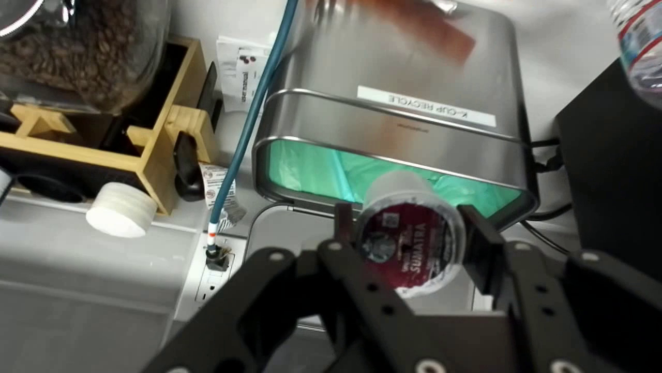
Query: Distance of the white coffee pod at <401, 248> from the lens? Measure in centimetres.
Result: 16.0 centimetres.
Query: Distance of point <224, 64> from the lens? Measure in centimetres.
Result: 48.9 centimetres.
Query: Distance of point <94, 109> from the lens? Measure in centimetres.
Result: 36.4 centimetres.
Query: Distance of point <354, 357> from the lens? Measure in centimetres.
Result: 8.2 centimetres.
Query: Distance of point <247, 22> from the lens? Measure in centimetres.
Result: 44.9 centimetres.
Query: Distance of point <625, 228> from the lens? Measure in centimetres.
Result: 38.7 centimetres.
